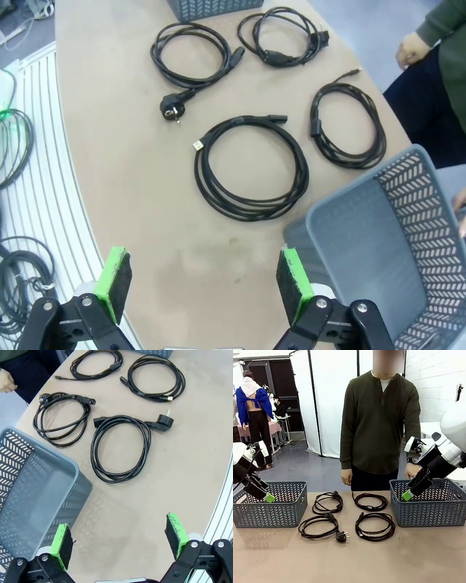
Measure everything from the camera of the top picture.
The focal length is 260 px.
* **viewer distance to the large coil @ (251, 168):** 40.5 cm
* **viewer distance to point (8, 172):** 50.0 cm
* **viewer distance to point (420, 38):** 55.7 cm
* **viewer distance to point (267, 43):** 47.9 cm
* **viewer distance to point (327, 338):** 8.0 cm
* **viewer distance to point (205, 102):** 42.8 cm
